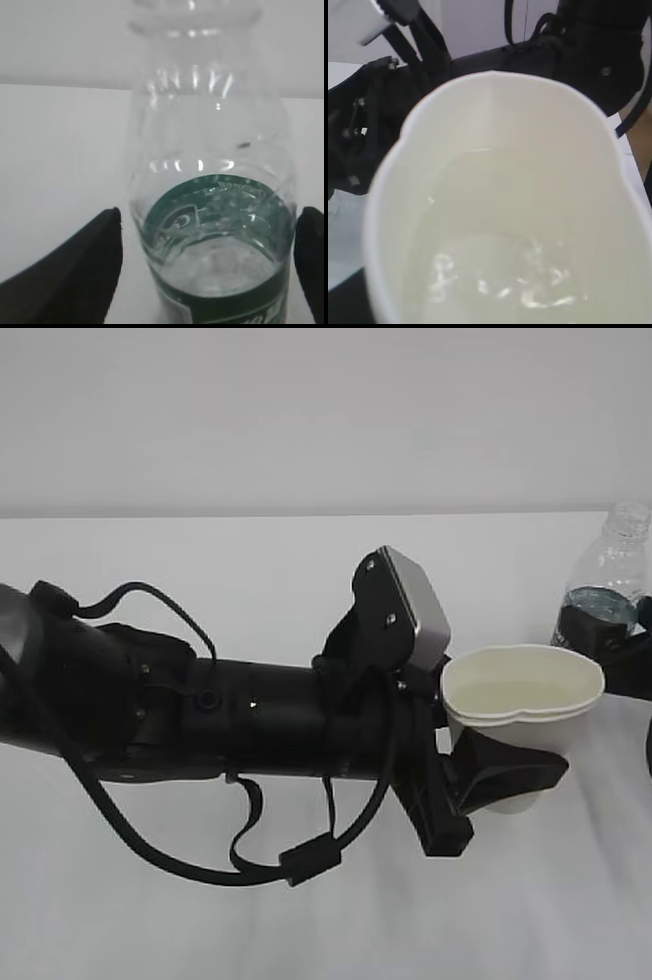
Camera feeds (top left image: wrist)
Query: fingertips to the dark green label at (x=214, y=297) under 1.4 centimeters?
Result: No.
